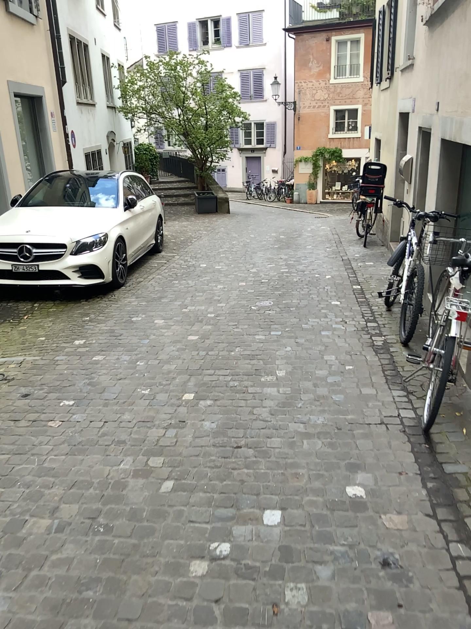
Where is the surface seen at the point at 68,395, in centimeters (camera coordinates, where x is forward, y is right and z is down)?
(355, -113, 60)

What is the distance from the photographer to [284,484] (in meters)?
2.48

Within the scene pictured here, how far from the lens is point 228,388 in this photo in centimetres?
357

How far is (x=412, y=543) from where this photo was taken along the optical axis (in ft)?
6.82

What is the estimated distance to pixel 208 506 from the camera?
2340 mm

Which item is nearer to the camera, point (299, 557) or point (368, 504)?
point (299, 557)

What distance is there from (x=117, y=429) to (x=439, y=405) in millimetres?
1837

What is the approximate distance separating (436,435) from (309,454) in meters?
0.72

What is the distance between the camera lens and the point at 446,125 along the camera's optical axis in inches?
168

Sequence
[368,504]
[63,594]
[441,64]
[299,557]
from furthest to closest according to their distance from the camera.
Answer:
1. [441,64]
2. [368,504]
3. [299,557]
4. [63,594]

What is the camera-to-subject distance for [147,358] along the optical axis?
415 cm

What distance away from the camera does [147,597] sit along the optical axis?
1.86 meters

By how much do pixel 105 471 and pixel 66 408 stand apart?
863mm

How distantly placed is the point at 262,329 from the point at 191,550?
275 cm

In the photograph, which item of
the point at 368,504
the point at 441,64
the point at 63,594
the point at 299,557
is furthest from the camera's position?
the point at 441,64

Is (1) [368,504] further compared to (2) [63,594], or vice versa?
(1) [368,504]

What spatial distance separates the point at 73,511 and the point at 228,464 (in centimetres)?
77

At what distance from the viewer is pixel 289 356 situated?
160 inches

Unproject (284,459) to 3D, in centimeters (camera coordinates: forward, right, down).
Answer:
(269, 26, 78)

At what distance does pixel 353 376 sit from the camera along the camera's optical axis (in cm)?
367

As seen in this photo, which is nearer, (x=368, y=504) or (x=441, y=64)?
(x=368, y=504)

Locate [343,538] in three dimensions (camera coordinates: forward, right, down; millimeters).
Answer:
(2119, 443, 936)

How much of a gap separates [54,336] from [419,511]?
3.62 metres
